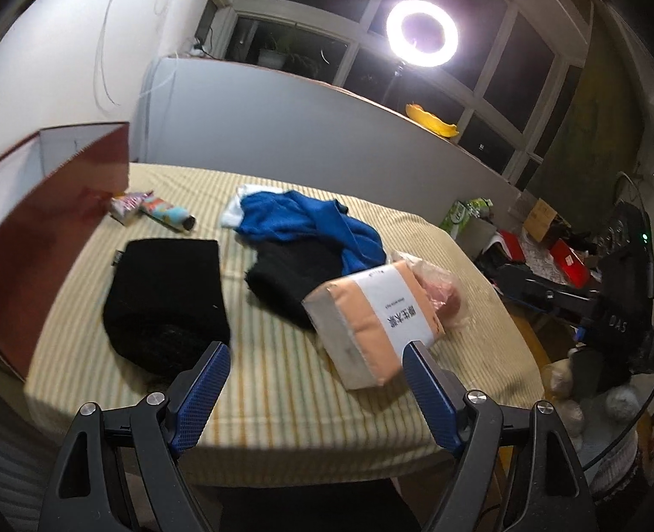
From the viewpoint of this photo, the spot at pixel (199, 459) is 4.9 in away.
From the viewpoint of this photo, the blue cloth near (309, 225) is 11.9 in away.
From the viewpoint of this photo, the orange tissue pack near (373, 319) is 7.4 in away.
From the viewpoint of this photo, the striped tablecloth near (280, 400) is 6.6 in away.
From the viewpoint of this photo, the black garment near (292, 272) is 9.7 in away.
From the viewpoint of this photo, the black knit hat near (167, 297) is 6.6 in away.
